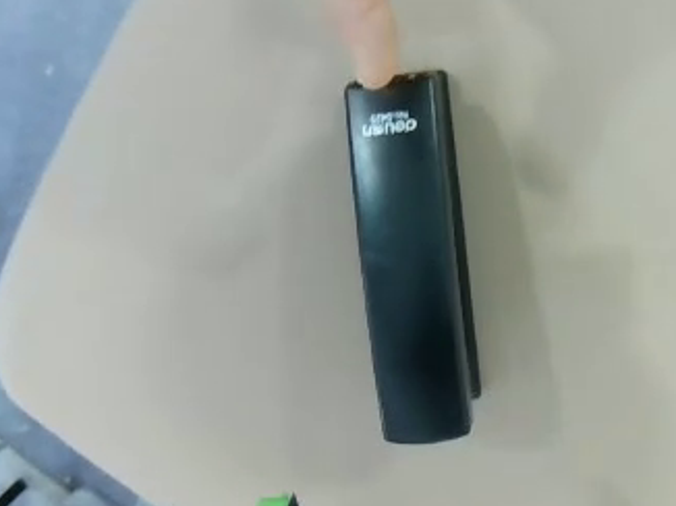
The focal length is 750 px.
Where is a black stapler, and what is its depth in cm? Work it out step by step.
Position in the image: (403, 139)
Edges: (394, 79), (432, 440)
Apparent span = sqrt((432 - 394)^2 + (440 - 79)^2) = 363 px
True span: about 11.0 cm
Depth = focal length * true span / apparent span = 750 * 11.0 / 363 = 22.7 cm
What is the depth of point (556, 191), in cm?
26.0
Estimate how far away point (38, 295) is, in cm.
28.3
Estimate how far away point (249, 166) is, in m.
0.263
